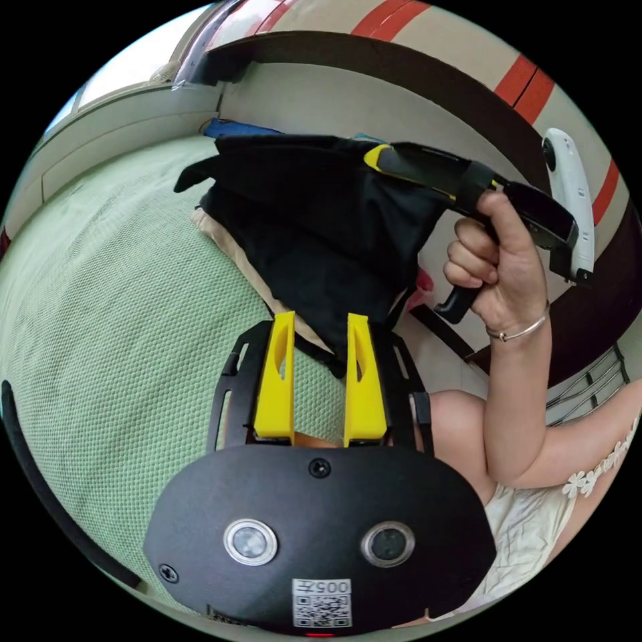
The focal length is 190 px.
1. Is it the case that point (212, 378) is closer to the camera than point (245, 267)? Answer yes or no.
yes
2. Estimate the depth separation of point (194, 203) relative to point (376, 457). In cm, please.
36.4 cm
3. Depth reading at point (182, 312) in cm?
29.3 cm
